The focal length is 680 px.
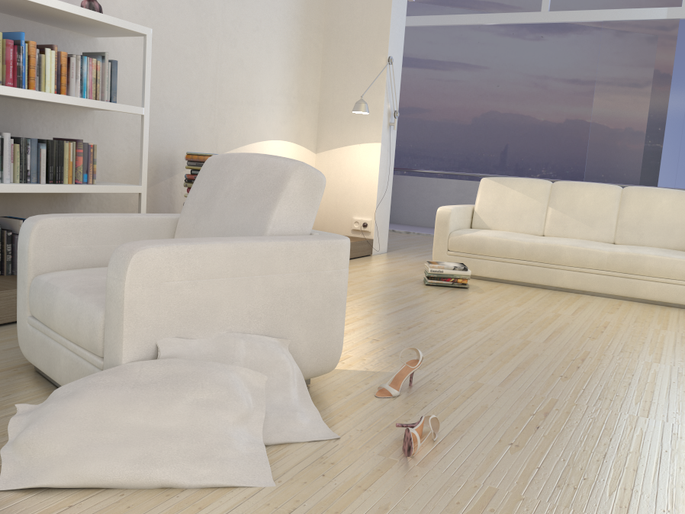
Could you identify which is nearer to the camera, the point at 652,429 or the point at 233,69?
the point at 652,429

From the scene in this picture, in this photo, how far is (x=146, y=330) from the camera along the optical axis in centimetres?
195

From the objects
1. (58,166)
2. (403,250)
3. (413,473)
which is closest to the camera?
(413,473)

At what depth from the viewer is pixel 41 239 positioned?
2.48 metres

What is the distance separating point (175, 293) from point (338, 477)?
27.7 inches

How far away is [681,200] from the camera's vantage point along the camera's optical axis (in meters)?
5.37

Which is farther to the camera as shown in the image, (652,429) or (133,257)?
(652,429)

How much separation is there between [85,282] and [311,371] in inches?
32.7

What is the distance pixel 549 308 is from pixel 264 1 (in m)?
3.45

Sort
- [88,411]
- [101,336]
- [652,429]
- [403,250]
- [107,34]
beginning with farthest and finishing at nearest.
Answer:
[403,250], [107,34], [652,429], [101,336], [88,411]

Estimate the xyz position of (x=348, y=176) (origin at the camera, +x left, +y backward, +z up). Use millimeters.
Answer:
(-57, -6641, 790)

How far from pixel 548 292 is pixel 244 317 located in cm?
353

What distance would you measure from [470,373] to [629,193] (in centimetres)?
340

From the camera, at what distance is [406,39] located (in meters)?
12.8

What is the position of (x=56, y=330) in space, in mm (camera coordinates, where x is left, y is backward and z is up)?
(952, -2265, -245)

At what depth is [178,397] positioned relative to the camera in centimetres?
181

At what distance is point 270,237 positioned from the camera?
2.28 metres

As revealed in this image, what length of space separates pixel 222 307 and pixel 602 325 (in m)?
2.79

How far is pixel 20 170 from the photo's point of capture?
3.45 m

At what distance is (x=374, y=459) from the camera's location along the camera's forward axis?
6.43 feet

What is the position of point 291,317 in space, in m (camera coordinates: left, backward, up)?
(0.17, -2.31, -0.21)

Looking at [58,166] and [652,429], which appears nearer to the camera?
[652,429]

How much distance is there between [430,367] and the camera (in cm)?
292
